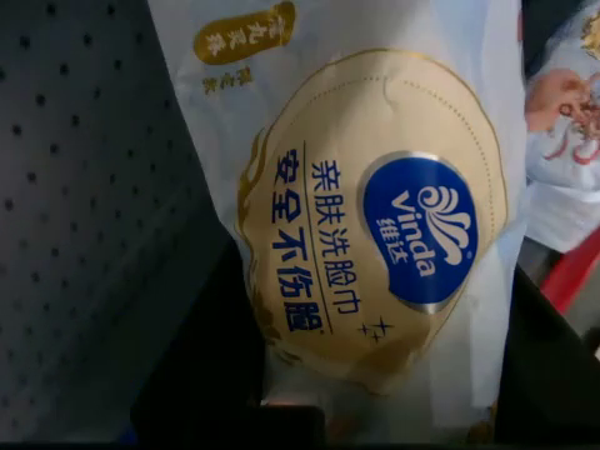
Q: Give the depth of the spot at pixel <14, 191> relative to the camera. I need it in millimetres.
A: 315 mm, roughly.
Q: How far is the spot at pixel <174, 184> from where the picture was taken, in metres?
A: 0.407 m.
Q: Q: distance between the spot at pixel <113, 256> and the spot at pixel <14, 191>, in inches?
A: My estimate is 4.2 in.
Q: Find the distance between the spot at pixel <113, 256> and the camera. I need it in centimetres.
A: About 40.2 cm from the camera.
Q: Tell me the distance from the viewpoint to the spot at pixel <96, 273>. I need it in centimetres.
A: Roughly 39.9 cm.
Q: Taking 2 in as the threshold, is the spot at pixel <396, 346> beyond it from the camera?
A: yes
